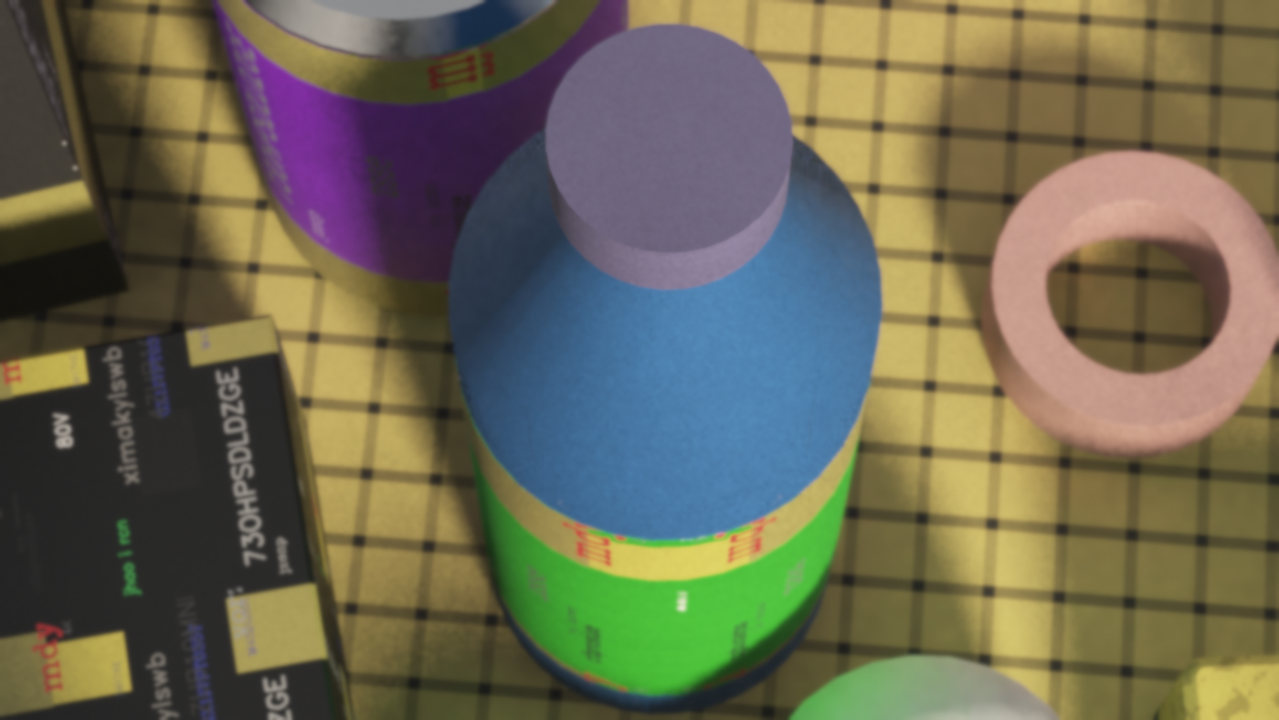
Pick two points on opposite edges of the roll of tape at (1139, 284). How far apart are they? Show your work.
Real span ≈ 5.4 cm
Opposite edges: (1070, 446), (1191, 164)
Span in pixels = √((1191 - 1070)² + (446 - 164)²) = 307 px
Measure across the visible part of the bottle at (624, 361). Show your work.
Real span ≈ 5.8 cm
Opposite edges: (450, 328), (864, 407)
Span in pixels = √((864 - 450)² + (407 - 328)²) = 421 px
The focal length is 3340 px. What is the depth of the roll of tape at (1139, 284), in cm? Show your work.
Distance = focal length · real span / span in pixels = 3340 · 5.4 / 307 = 58.7 cm
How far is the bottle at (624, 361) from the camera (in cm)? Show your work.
Distance = focal length · real span / span in pixels = 3340 · 5.8 / 421 = 46.0 cm
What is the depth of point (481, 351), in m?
0.45
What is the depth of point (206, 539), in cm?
51.6
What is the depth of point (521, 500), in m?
0.47
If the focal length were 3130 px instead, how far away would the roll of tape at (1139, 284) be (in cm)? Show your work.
Distance = focal length · real span / span in pixels = 3130 · 5.4 / 307 = 55.1 cm
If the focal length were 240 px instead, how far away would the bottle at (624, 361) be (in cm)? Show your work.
Distance = focal length · real span / span in pixels = 240 · 5.8 / 421 = 3.3 cm
